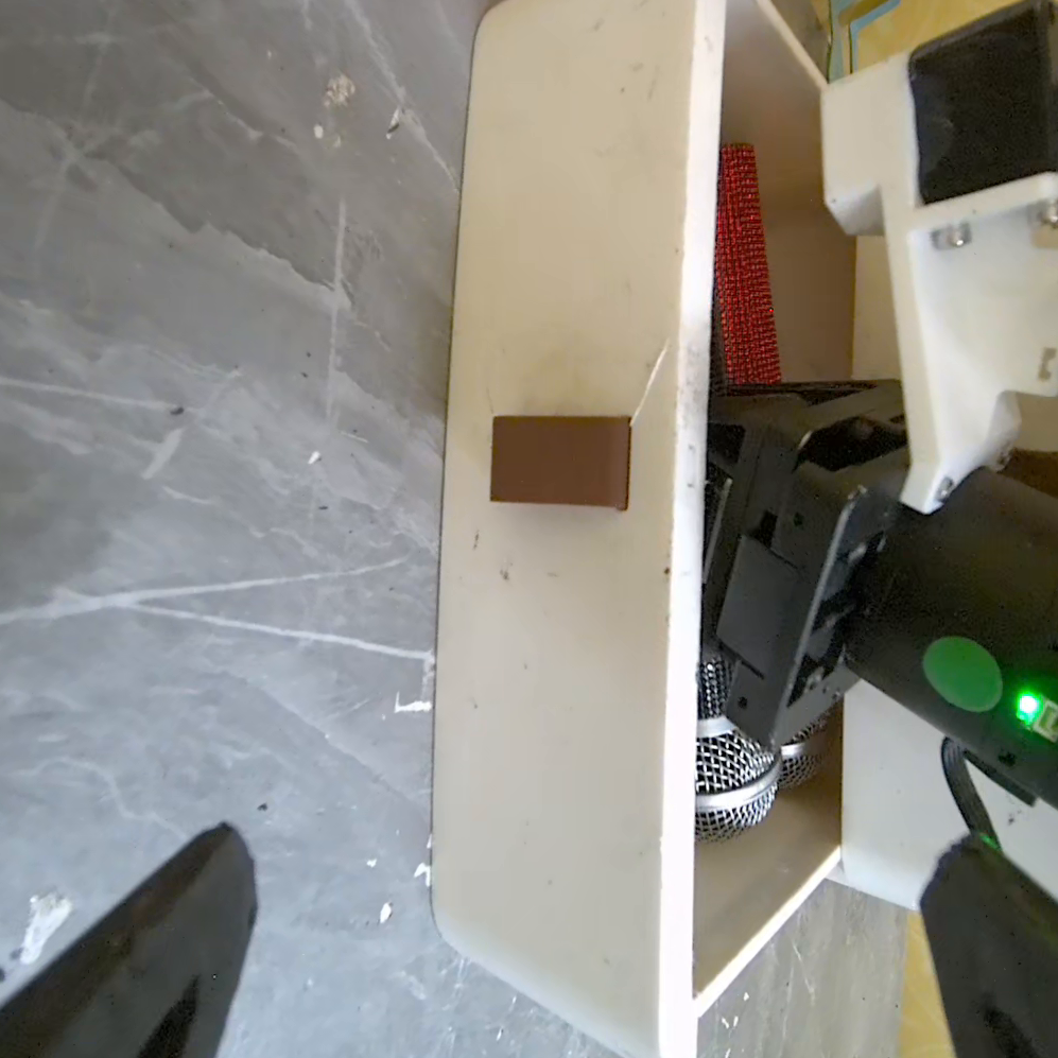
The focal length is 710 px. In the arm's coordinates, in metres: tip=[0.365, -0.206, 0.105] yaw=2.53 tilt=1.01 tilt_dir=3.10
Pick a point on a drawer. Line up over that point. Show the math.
Drawer: at (569, 625)
Going straight down, the gripper lands at: (218, 723)
Gap right in the image ≈ 0.057 m
Gap up in the image ≈ 0.016 m
Image right, in the arm's axes = (cos(yaw), sin(yaw)) = (cos(2.53), sin(2.53)) = (-0.819, 0.574)
Image up, in the arm's axes = (-sin(yaw), cos(yaw)) = (-0.574, -0.819)
Move = gap right × image right + gap up × image up = 0.057 × (-0.819, 0.574) + 0.016 × (-0.574, -0.819) = (-0.056, 0.020) m
Goal = tip + move = (0.365, -0.206) + (-0.056, 0.020) = (0.309, -0.186) m
Length of the move = √((-0.056)² + 0.020²) = 0.059 m
Lined up before the move (within 0.02 m)? 0.059 ≥ 0.02, so no
